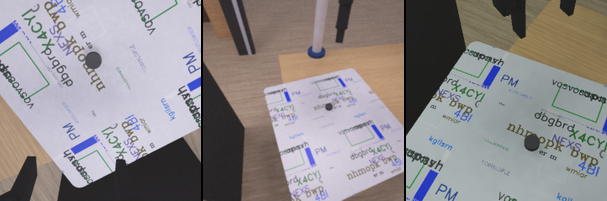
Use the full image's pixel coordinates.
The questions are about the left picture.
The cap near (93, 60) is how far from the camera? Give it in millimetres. About 399 millimetres.
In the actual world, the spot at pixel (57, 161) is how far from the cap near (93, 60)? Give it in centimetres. About 21.6 centimetres.
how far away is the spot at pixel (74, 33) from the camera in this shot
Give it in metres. About 0.394 metres.
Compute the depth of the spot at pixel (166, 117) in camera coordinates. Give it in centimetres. About 45.3 centimetres.
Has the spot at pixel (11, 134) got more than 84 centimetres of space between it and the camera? Nope.
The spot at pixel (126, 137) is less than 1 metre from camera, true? Yep.
